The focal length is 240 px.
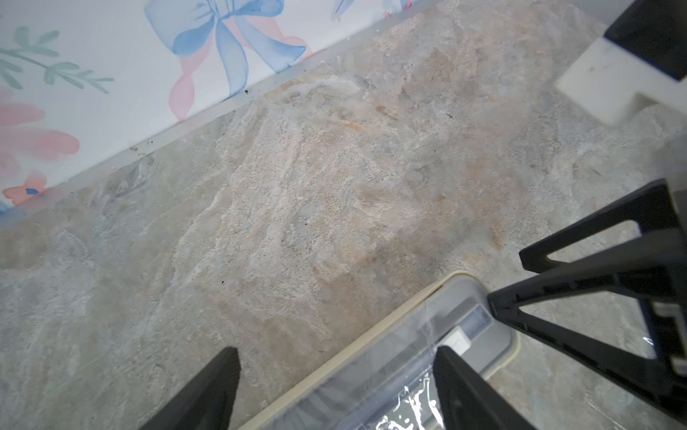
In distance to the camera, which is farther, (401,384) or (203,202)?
(203,202)

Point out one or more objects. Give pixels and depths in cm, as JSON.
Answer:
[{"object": "wrap box", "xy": [468, 294], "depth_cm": 14.9}]

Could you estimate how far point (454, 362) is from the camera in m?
0.08

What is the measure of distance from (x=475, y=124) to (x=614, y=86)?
196 millimetres

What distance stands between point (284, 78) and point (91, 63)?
182 mm

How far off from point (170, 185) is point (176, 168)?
19mm

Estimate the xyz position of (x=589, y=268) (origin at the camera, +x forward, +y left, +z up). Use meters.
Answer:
(0.102, -0.107, -0.020)

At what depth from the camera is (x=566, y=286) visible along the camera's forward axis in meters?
0.11

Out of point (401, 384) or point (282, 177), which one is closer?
point (401, 384)

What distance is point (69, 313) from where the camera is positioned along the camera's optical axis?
0.653 ft

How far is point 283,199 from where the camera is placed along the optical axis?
9.46 inches

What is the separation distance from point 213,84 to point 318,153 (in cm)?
16.0

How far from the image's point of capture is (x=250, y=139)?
26.8 centimetres

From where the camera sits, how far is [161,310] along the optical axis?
20.0cm

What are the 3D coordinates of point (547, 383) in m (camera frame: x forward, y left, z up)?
(0.184, -0.161, -0.119)

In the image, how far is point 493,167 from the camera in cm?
25.8

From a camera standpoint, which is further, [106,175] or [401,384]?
[106,175]

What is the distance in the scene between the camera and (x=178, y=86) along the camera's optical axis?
272 mm
